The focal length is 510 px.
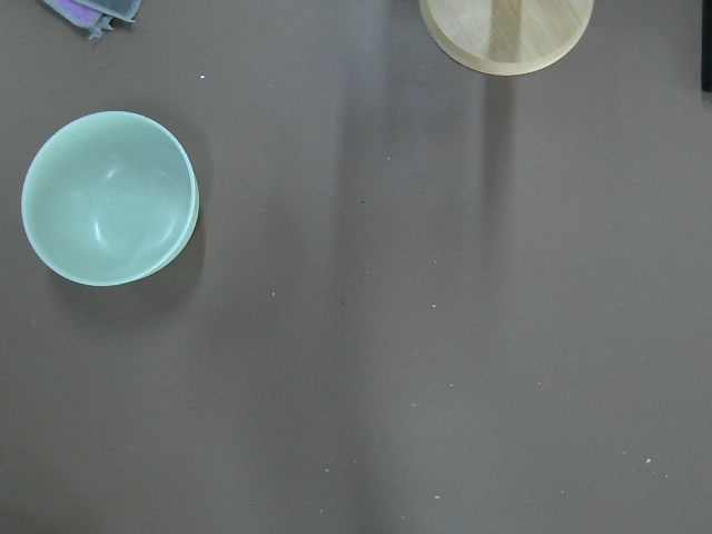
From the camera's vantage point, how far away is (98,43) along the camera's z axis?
0.467 metres

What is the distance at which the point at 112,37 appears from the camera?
0.467 m

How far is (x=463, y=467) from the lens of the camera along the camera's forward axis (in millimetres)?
405

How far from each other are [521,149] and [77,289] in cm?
39.6

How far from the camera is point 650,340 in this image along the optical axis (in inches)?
16.22

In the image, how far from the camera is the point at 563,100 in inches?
17.37

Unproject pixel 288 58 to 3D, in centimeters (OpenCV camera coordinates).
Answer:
(-6.1, -18.4, 45.8)

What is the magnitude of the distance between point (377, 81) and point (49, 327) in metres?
0.351

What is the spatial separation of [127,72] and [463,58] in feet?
0.982

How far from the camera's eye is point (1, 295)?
17.27 inches

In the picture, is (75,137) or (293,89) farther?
(293,89)

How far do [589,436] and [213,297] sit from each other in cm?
32.3

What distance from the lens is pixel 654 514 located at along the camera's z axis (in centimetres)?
39.5

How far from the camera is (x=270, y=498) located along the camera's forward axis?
1.340ft

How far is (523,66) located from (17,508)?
1.830 feet

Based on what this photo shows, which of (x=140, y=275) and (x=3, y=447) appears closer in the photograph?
(x=140, y=275)

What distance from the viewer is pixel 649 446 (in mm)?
402

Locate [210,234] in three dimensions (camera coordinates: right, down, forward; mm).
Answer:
(-125, -27, 439)

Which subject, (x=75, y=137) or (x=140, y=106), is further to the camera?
(x=140, y=106)

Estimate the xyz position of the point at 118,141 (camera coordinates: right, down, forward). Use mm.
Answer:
(-195, -101, 419)

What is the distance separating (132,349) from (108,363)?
0.023m

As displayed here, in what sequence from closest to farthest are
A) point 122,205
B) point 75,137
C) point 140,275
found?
point 140,275, point 75,137, point 122,205

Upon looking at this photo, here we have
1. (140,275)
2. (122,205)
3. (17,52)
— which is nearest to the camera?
(140,275)
